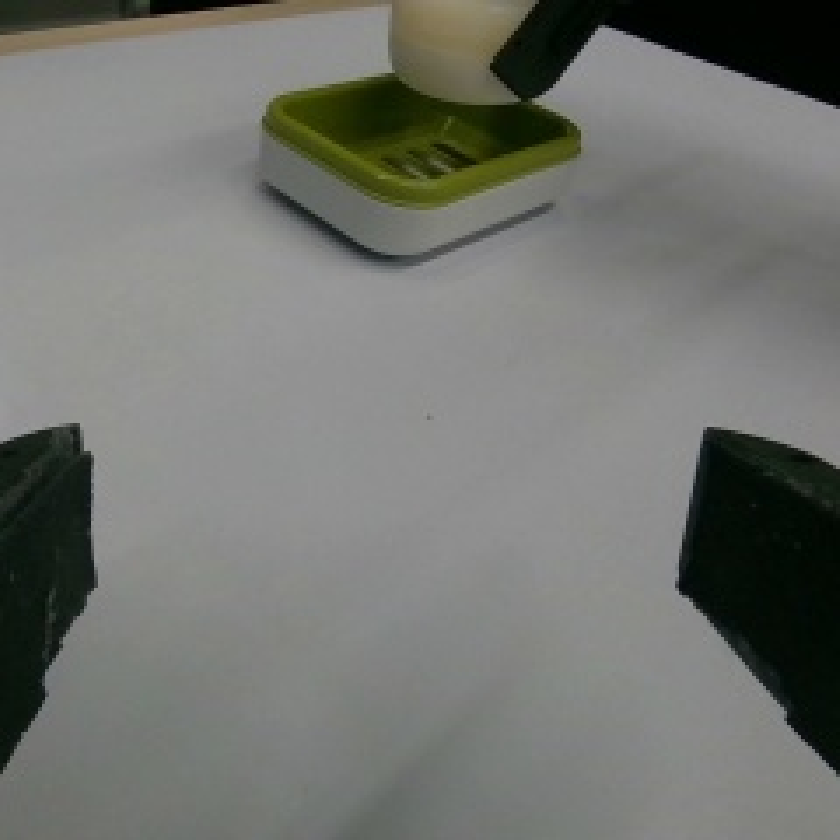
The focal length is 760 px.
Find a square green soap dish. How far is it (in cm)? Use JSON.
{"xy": [379, 176], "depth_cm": 28.4}
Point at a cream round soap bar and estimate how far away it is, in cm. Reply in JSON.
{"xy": [460, 78], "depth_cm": 28.1}
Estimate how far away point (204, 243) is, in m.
0.30
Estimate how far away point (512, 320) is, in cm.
29.1
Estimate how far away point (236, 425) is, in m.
0.23
